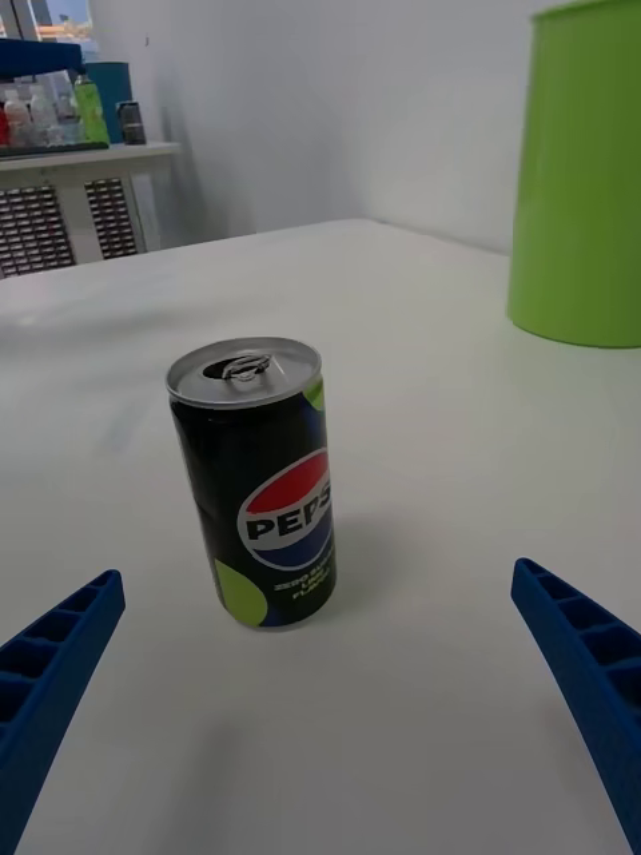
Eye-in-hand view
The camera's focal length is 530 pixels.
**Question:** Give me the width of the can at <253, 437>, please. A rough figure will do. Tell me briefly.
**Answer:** Close to 48 mm.

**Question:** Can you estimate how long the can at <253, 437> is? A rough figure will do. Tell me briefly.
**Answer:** Around 110 mm, longest side.

